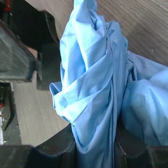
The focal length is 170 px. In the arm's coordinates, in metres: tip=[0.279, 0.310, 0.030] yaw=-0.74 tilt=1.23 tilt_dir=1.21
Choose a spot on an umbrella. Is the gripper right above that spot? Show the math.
Umbrella: at (92, 76)
Going straight down, the gripper lands at: (113, 118)
Offset right in the picture ≈ 0.044 m (measured in the arm's xy plane; from this camera angle, the point appears left of the landing spot)
Offset up in the picture ≈ 0.019 m
Picture right, in the arm's axes = (cos(yaw), sin(yaw)) = (cos(-0.74), sin(-0.74)) = (0.738, -0.674)
Picture up, in the arm's axes = (-sin(yaw), cos(yaw)) = (0.674, 0.738)
Move = offset right · picture right + offset up · picture up = 0.044 · (0.738, -0.674) + 0.019 · (0.674, 0.738) = (0.045, -0.016) m
Goal = tip + move = (0.279, 0.310) + (0.045, -0.016) = (0.324, 0.294) m
Length of the move = √(0.045² + (-0.016)²) = 0.048 m
Lined up (within 0.02 m)? 0.048 ≥ 0.02, so no
